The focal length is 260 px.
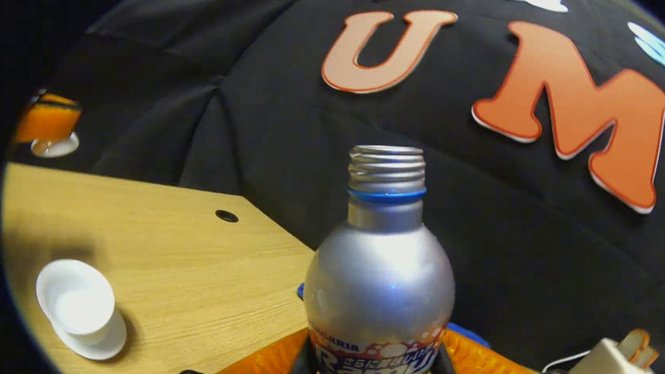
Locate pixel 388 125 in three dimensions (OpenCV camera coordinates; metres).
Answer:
(0.094, -0.123, 0.421)

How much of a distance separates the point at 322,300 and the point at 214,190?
64.0 centimetres

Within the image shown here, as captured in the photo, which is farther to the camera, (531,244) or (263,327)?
(531,244)

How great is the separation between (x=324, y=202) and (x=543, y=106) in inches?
17.56

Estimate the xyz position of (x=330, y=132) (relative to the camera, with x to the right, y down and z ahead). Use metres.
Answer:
(-0.006, -0.122, 0.490)

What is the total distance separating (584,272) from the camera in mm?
207

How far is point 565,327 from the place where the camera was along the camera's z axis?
0.686ft

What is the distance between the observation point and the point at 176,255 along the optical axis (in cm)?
29.2

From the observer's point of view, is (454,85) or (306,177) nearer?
(454,85)

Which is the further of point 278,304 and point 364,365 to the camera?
point 278,304

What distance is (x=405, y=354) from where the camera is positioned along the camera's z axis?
0.236 ft

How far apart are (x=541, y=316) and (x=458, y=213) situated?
25.1cm

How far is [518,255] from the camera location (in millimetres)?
281

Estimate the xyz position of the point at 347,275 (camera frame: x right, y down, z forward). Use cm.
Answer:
(0.4, 3.3, 7.9)

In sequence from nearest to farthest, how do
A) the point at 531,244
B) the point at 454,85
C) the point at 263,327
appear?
the point at 263,327, the point at 531,244, the point at 454,85

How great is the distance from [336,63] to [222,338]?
57.8 centimetres

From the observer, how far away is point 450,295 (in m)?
0.079

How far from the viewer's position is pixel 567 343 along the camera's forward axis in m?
0.196

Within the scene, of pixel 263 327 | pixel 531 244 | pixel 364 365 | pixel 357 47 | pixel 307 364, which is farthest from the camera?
pixel 357 47

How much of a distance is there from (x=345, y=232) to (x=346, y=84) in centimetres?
46.5

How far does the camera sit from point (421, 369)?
0.262 feet

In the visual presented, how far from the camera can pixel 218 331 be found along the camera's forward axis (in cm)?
19.7

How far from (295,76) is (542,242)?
0.623 meters
